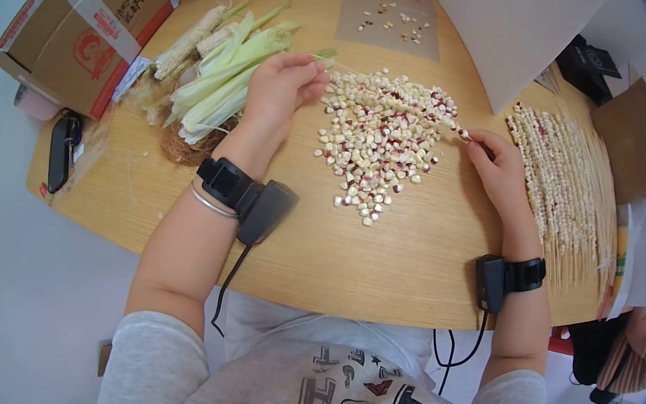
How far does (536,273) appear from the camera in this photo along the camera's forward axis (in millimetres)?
210

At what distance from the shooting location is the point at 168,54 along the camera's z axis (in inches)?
11.84

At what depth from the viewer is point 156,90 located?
0.300 metres

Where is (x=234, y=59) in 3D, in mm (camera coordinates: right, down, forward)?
(-114, -184, 278)

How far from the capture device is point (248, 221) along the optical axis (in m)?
0.246

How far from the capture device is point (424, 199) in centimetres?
28.8

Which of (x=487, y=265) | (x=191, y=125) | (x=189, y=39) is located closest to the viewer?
(x=487, y=265)

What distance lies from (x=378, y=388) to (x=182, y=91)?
0.397 meters

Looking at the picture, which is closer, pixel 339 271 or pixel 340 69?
pixel 339 271

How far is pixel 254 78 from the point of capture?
243 mm

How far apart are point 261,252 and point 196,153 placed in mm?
146

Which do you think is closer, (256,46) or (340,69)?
(256,46)

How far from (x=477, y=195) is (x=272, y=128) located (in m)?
0.265

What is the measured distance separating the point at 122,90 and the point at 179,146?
214 millimetres

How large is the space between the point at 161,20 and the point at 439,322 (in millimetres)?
693

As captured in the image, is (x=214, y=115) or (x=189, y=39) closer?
(x=214, y=115)

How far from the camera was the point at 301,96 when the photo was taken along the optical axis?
0.944 feet

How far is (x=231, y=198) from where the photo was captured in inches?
9.24

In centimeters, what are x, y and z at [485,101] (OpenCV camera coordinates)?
(25.7, -15.8, 32.0)

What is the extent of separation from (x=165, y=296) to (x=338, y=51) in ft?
1.250

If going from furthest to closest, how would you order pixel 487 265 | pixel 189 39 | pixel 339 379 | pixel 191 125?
pixel 189 39 > pixel 191 125 > pixel 487 265 > pixel 339 379

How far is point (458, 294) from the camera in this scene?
26.9 cm

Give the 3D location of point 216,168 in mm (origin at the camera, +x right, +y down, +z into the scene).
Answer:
(-100, -32, 225)
